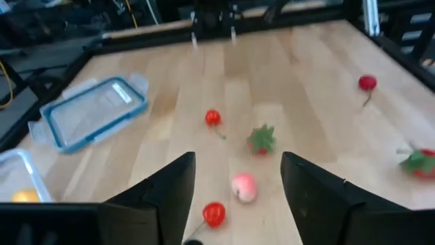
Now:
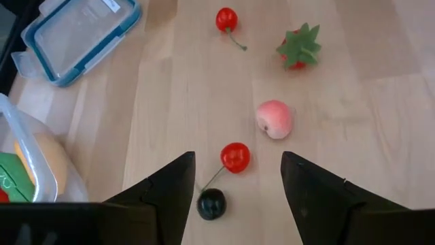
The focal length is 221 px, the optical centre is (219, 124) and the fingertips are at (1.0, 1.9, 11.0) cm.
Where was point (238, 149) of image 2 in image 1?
[217, 207]
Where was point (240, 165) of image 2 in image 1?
[217, 221]
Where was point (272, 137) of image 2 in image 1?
[242, 200]
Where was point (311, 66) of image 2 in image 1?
[270, 153]
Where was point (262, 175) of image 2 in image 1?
[233, 231]
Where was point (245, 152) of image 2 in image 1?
[222, 210]
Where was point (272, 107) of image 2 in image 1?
[244, 177]
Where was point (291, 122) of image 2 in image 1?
[256, 191]
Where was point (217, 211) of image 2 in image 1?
out of view
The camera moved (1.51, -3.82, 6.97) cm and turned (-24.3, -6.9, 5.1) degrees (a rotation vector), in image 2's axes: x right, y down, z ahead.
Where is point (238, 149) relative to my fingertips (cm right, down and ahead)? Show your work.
Same point in image 1: (217, 207)
Lens distortion: small
Corrected for the turn = (217, 207) rotated by (24.3, 6.9, -5.1) degrees = (246, 109)
Parallax in y = 109 - 149 = -40 px
Pixels from centre = 109 - 124 = -15 px
Depth = (focal length · move down - pixels from centre · move ahead) / parallax = (221 · (-3.82) - (-15) · 6.97) / (-40) = (-844.22 - (-104.55)) / (-40) = -739.67 / (-40) = 18.5 cm
Right of the camera = (x - centre x) · depth / focal length = (238 - 219) · 18.5 / 221 = 1.6 cm
Down from the camera = (y - centre y) · depth / focal length = (149 - 124) · 18.5 / 221 = 2.1 cm
From the fingertips = (right, down, depth) - fingertips = (1.6, 2.1, 18.5) - (1.0, 1.9, 11.0) = (0.6, 0.2, 7.5) cm
Between the fingers? no
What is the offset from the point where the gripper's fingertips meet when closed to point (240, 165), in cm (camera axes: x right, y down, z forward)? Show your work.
Same point in image 1: (217, 221)
Lens distortion: small
Corrected for the turn = (217, 221) rotated by (24.3, 6.9, -5.1) degrees = (247, 121)
Parallax in y = 121 - 165 = -44 px
Pixels from centre = 121 - 124 = -3 px
Depth = (focal length · move down - pixels from centre · move ahead) / parallax = (221 · (-3.82) - (-3) · 6.97) / (-44) = (-844.22 - (-20.91)) / (-44) = -823.31 / (-44) = 18.7 cm
Right of the camera = (x - centre x) · depth / focal length = (240 - 219) · 18.7 / 221 = 1.8 cm
Down from the camera = (y - centre y) · depth / focal length = (165 - 124) · 18.7 / 221 = 3.5 cm
From the fingertips = (right, down, depth) - fingertips = (1.8, 3.5, 18.7) - (1.0, 1.9, 11.0) = (0.8, 1.6, 7.7) cm
Between the fingers? no
